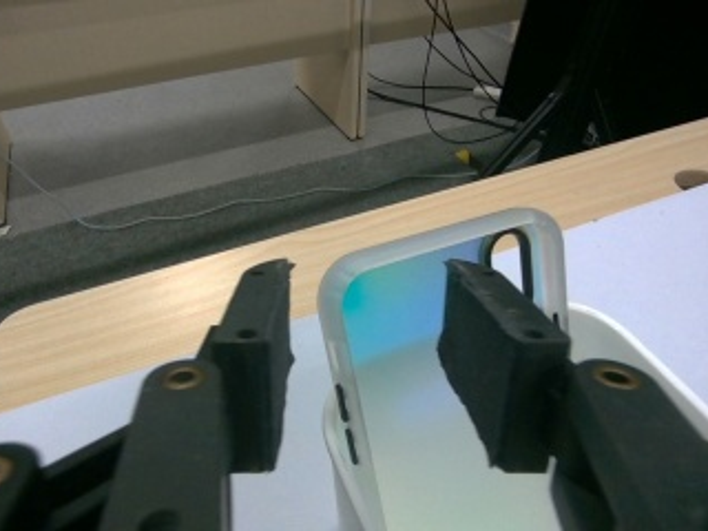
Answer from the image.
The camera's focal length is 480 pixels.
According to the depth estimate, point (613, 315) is 28.2 centimetres from the camera.
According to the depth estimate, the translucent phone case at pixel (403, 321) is 12.4 centimetres from the camera.
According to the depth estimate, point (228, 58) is 138.6 centimetres from the camera.
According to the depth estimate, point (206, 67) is 137.3 centimetres from the camera.
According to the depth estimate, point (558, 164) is 43.9 centimetres from the camera.
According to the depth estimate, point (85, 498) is 6.1 centimetres from the camera.
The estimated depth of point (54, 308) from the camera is 30.5 centimetres.
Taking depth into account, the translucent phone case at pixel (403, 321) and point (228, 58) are 145.7 centimetres apart.
